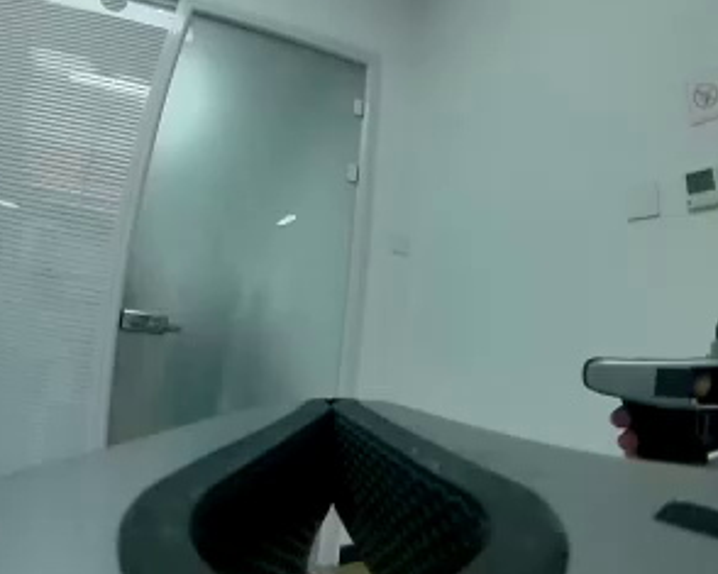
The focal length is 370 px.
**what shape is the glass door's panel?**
it's a tall rectangle, though it looks a bit slanted from this angle.

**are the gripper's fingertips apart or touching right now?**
the gripper looks closed, with its tips touching.

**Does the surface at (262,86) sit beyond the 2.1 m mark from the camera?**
No

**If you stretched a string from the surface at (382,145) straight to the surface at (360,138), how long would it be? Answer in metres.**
0.10 m

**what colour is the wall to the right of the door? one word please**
white

